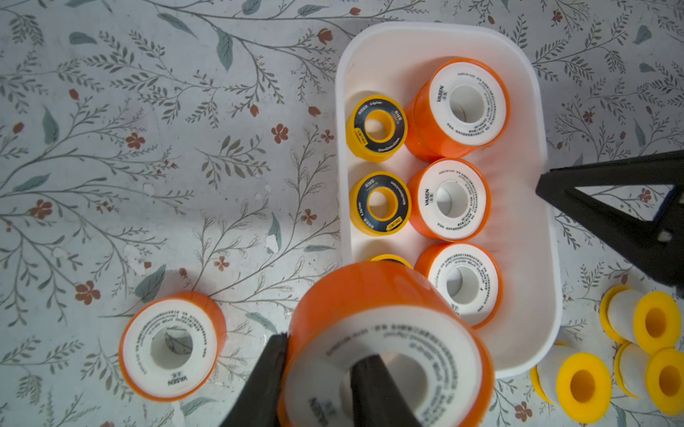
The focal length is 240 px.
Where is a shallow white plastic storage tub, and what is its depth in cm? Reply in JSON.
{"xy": [395, 55], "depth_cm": 20.5}
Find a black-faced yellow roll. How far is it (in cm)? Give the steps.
Position in the image: (374, 148)
Endpoints: (362, 158), (391, 99)
Size in the image = √((391 - 362)² + (158 - 99)²) = 66 px
Physical size ≈ 5.7 cm
Distance = focal length × physical size / size in the image = 240 × 5.7 / 66 = 20.7 cm
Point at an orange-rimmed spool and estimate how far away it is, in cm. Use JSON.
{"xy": [374, 309], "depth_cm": 6.6}
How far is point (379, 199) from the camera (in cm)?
22.6
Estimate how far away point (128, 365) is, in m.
0.175
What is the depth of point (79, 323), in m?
0.196
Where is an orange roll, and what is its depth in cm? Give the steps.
Position in the image: (165, 375)
Endpoints: (127, 325), (215, 365)
Size in the image = √((215 - 127)² + (365 - 325)²) = 97 px
Physical size ≈ 7.0 cm
Distance = focal length × physical size / size in the image = 240 × 7.0 / 97 = 17.3 cm
